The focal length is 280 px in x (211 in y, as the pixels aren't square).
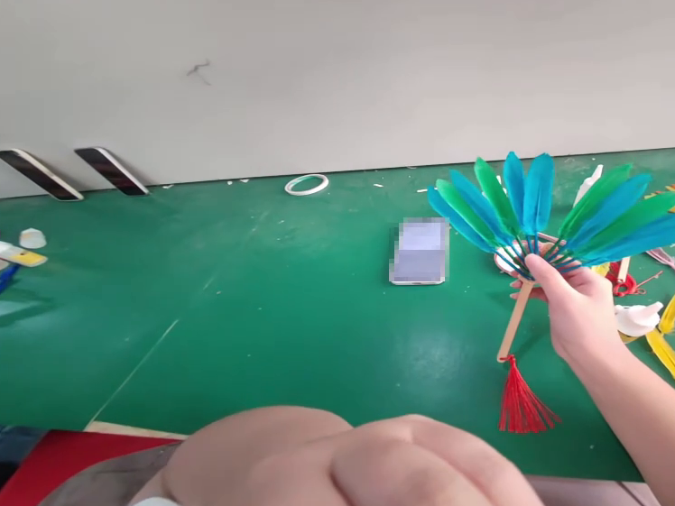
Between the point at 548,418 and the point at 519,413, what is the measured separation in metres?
0.025

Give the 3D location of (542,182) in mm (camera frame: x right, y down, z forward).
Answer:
(143, -68, 167)

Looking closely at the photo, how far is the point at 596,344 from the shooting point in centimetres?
15.3

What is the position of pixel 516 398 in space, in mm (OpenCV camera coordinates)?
(160, 181, 232)

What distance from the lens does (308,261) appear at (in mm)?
482

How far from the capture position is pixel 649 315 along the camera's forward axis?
164mm

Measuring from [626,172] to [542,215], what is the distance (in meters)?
0.065

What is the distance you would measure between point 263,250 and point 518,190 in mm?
443

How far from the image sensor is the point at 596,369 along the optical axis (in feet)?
0.502

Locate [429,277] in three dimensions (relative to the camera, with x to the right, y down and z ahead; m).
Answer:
(0.119, 0.043, 0.366)

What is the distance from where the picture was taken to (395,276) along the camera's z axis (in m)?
0.396

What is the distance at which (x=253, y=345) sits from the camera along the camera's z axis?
0.414 metres

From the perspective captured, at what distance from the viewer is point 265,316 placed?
0.446m

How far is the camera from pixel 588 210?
0.520 feet

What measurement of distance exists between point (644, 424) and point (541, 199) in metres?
0.214

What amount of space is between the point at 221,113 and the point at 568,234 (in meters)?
0.867

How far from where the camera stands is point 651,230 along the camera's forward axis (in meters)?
0.138

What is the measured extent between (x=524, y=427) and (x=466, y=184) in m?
0.283
